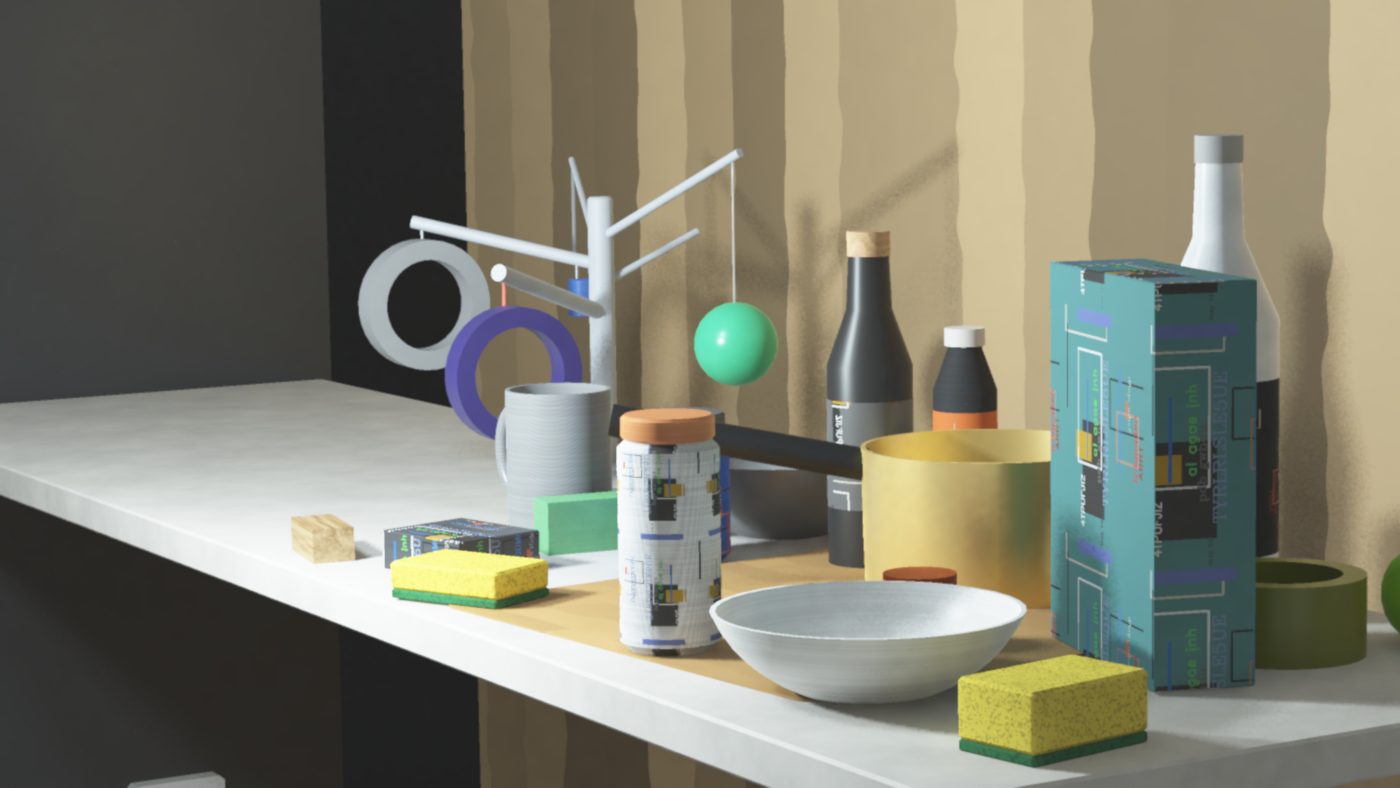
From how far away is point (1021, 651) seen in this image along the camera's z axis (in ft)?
6.131

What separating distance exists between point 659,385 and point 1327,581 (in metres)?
1.386

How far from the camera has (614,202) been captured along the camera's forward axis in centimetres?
319.8

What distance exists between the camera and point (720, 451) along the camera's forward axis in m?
2.068

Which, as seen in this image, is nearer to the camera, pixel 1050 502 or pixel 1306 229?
pixel 1050 502

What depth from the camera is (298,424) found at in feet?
9.885

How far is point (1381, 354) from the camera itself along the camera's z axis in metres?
2.238

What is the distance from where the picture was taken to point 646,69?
312.1 cm

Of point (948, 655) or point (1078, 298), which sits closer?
point (948, 655)

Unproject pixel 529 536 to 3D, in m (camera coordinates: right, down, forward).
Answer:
(-0.119, 0.099, 2.180)

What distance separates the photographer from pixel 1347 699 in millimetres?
1732

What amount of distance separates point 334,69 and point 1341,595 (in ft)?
11.179

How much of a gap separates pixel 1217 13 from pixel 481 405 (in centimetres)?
63.7

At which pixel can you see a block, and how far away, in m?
(577,523), 2.248 m

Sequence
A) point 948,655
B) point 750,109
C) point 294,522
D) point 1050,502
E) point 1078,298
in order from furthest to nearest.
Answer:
point 750,109 → point 294,522 → point 1050,502 → point 1078,298 → point 948,655

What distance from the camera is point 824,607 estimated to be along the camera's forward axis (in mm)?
1844

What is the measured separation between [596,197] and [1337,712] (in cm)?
103.7

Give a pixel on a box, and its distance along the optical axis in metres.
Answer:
[1154, 469], 1.733 metres

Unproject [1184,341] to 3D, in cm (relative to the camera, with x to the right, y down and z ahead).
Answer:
(26.7, -2.9, 172.9)
